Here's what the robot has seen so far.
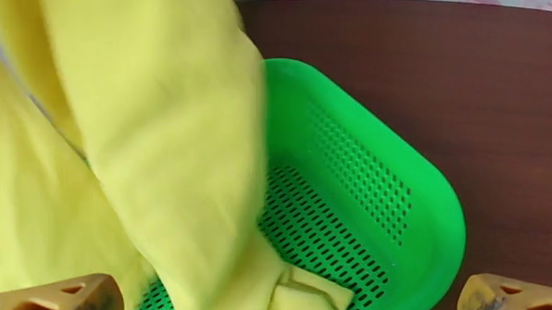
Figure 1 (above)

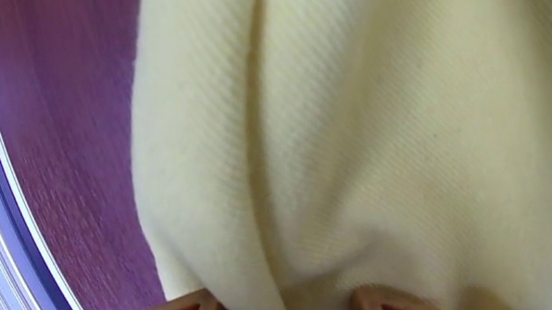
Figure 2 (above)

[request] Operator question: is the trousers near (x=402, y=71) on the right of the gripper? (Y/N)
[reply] Y
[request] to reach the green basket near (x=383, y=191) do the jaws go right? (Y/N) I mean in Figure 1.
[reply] Y
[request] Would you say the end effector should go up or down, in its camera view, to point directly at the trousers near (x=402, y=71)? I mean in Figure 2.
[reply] up
